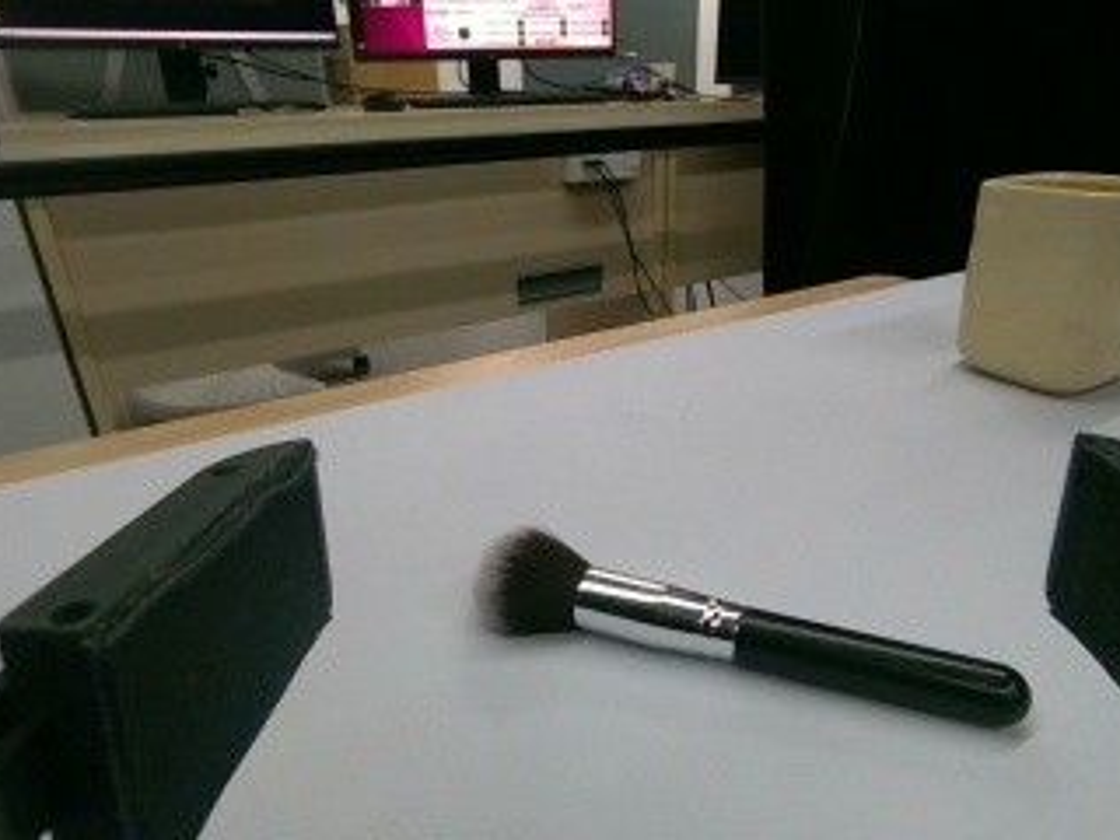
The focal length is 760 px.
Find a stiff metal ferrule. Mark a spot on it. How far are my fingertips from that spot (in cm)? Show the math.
Where the fingertips would meet: at (671, 471), depth ≈ 11.4 cm
Stiff metal ferrule: at (638, 610), depth ≈ 23.5 cm
Ahead = object depth − fingertip depth = 23.5 − 11.4 = 12.1 cm
Right of the fingertips ≈ 0.0 cm
Down from the fingertips ≈ 5.1 cm
Straight-line distance = √(ahead² + right² + down²) = √(12.1² + 0.0² + 5.1²) = 13.1 cm
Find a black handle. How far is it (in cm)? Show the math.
Position in the image: (932, 680)
Edges: (736, 638), (1030, 703)
Apparent span = √((1030 − 736)² + (703 − 638)²) = 301 px
Physical span ≈ 7.9 cm
Depth = focal length × physical span ÷ apparent span = 760 × 7.9 ÷ 301 = 19.9 cm
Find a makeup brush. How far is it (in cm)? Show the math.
Position in the image: (547, 593)
Edges: (482, 574), (1021, 678)
Apparent span = √((1021 − 482)² + (678 − 574)²) = 549 px
Physical span ≈ 15.8 cm
Depth = focal length × physical span ÷ apparent span = 760 × 15.8 ÷ 549 = 21.9 cm
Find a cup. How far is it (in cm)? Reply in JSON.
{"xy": [1076, 229], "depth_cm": 37.9}
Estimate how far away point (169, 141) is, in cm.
103.8
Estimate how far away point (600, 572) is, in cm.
24.7
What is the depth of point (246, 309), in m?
1.33
